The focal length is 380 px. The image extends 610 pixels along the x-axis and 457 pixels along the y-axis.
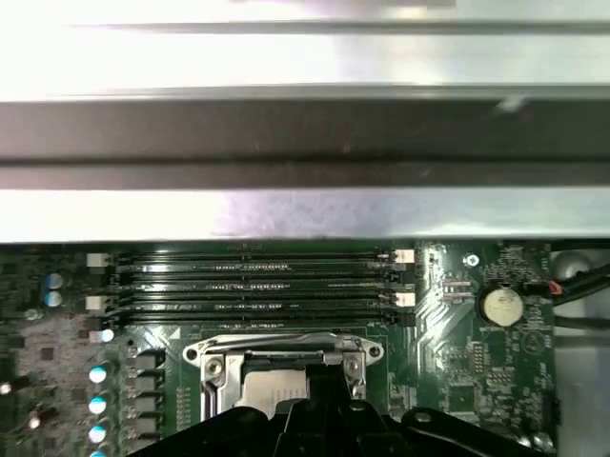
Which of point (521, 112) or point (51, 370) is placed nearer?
point (521, 112)

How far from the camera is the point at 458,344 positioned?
0.646 feet

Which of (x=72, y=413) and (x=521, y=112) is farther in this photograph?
(x=72, y=413)

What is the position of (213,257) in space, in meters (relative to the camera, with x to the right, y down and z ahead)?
(-0.046, 0.013, 0.195)

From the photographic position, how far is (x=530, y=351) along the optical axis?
0.198m

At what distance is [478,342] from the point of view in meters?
0.197

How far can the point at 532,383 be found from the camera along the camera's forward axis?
0.646 ft

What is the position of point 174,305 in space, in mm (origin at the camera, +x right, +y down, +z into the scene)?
(-66, 37, 194)

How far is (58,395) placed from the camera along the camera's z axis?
192 millimetres

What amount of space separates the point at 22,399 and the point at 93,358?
0.041 metres

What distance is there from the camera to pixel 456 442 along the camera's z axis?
98mm

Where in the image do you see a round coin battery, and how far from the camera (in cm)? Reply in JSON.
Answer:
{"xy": [500, 305], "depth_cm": 19.2}

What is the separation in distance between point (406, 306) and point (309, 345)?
53 millimetres

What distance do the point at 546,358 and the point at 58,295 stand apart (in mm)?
253

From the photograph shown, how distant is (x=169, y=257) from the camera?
0.194m

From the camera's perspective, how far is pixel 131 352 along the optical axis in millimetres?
193

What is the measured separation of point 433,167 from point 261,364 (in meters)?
0.164
